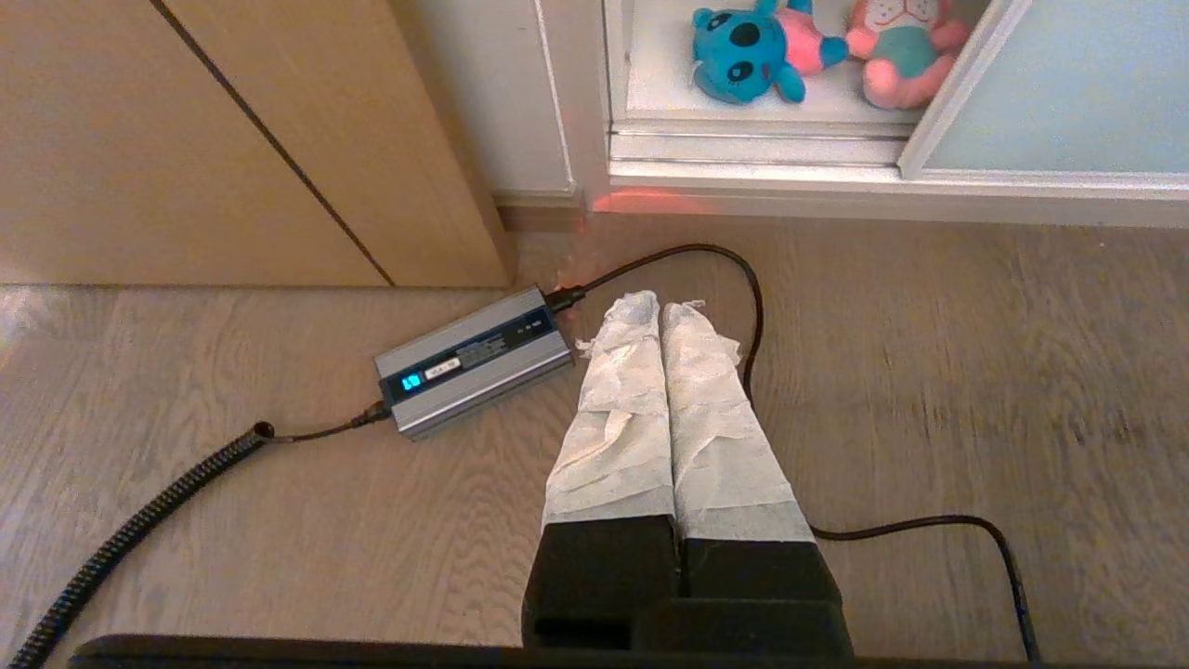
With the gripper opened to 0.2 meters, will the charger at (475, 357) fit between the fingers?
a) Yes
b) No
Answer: a
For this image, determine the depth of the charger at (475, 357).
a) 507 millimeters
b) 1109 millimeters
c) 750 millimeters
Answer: c
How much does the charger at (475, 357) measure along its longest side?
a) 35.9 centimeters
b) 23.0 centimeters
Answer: b
